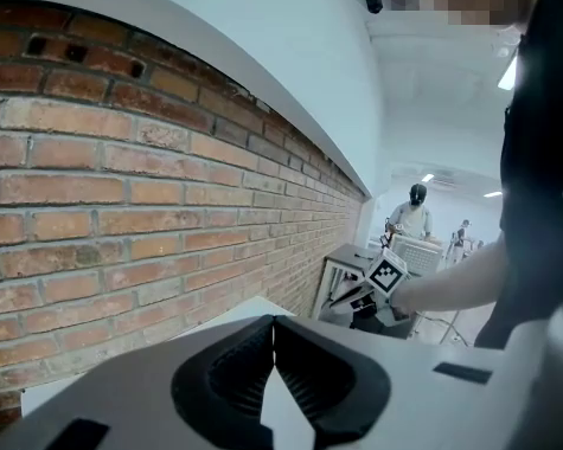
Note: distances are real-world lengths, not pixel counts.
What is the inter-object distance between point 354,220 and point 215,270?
7.615 ft

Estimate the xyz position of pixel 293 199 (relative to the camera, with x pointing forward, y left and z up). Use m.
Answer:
(0.806, -0.054, 0.115)

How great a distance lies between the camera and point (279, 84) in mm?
357

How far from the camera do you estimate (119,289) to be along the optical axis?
0.888 ft

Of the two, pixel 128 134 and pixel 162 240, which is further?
pixel 162 240

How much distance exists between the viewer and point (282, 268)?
0.87 meters

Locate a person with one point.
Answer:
(411, 210)

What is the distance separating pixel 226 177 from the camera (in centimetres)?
46.6

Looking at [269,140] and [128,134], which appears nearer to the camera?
[128,134]

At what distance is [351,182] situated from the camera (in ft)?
5.73

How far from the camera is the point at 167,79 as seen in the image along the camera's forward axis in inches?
10.44

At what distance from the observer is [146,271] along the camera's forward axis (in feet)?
1.05

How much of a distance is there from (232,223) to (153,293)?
0.29 m

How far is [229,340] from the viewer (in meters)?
0.07

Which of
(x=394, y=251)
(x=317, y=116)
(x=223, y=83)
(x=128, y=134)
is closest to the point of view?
(x=128, y=134)

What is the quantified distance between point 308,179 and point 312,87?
0.47 m

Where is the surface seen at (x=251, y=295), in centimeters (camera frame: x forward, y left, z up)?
(69.1, 11.8, -28.8)

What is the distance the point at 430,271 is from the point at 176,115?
71.72 inches
